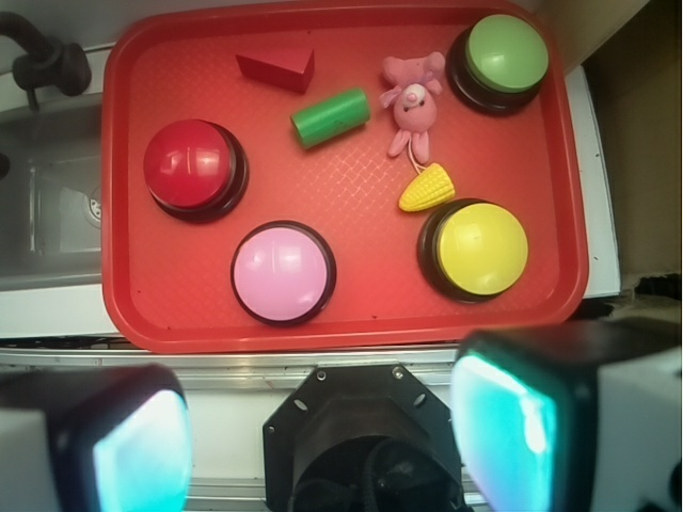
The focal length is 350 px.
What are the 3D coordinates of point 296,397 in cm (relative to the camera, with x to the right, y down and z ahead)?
(-2.2, 10.4, 26.7)

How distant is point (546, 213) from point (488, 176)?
6.2cm

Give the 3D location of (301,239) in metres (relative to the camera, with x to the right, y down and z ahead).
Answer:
(-0.017, -0.016, 0.265)

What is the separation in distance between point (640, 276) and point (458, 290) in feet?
0.603

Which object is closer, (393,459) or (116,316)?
(393,459)

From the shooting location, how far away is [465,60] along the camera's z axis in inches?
11.01

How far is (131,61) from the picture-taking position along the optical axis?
30.4 centimetres

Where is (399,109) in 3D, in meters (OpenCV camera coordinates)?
(0.061, -0.123, 0.282)

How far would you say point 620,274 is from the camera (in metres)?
0.306

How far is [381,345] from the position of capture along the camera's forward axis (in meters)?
0.291

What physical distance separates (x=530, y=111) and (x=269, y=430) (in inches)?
13.94

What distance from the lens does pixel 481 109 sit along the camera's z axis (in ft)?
0.984

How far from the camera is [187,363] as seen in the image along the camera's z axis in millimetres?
284

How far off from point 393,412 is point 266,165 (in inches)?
8.59

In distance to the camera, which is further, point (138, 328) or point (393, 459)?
point (138, 328)

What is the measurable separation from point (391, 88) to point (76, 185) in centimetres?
29.1

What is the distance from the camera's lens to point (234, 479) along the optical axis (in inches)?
11.04

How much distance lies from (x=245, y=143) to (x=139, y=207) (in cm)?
10.7

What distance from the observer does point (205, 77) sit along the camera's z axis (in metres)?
0.307

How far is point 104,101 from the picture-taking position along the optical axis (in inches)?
11.61

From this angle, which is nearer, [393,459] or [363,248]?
[393,459]
